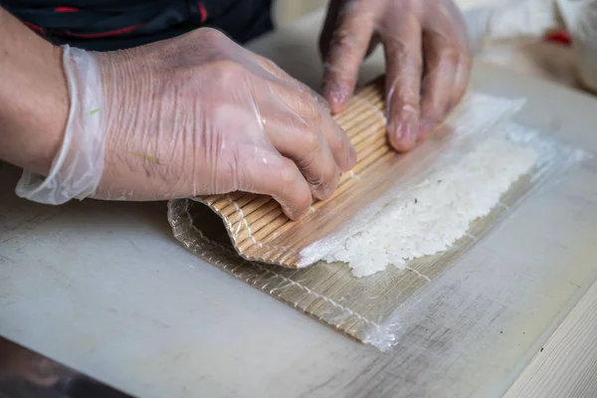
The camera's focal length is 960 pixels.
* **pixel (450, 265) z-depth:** 22.7 inches
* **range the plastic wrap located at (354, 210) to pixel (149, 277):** 5.2 inches
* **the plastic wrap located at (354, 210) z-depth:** 23.2 inches
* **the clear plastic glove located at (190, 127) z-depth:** 20.5 inches
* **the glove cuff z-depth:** 19.8 inches
